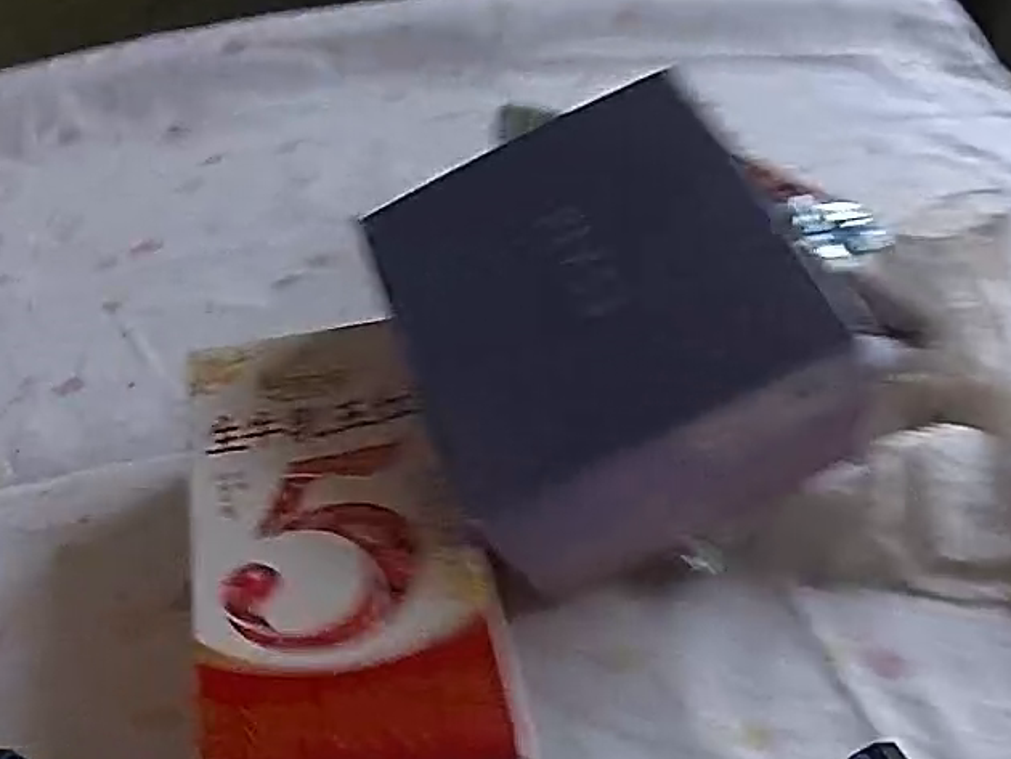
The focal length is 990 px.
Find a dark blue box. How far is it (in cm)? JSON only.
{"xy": [628, 361], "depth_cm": 16.8}
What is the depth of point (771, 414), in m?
0.165
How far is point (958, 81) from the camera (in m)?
0.411
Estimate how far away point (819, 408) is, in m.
0.166
